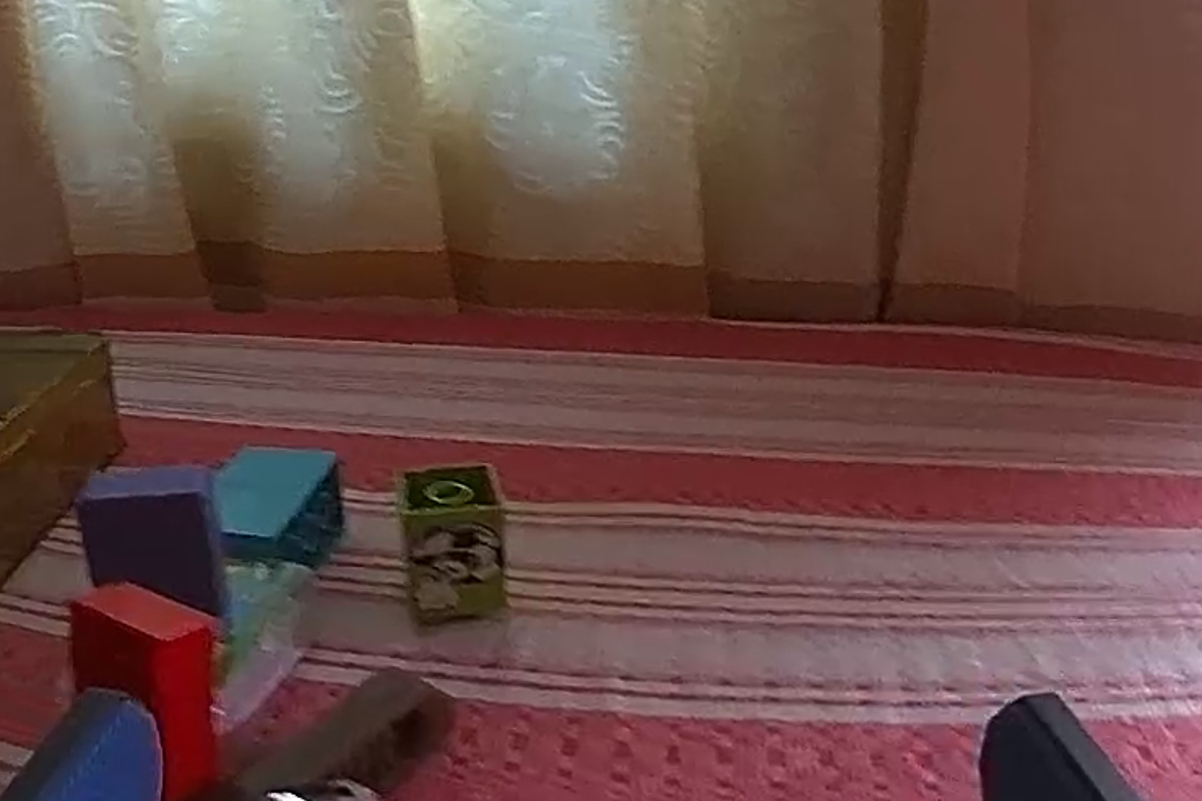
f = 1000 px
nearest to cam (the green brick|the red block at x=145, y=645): the red block
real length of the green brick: 2 in
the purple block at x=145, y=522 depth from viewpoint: 10 in
